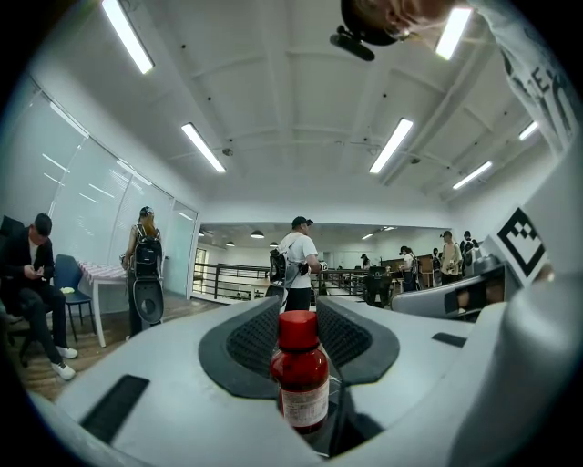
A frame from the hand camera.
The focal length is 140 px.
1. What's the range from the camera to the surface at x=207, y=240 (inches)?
about 190.6 inches
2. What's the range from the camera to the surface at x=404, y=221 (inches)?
about 128.8 inches
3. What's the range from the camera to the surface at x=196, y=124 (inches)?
about 75.8 inches
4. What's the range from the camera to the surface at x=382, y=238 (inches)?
about 192.7 inches
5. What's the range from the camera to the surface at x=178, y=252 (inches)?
about 110.9 inches
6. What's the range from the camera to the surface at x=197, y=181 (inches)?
about 123.3 inches
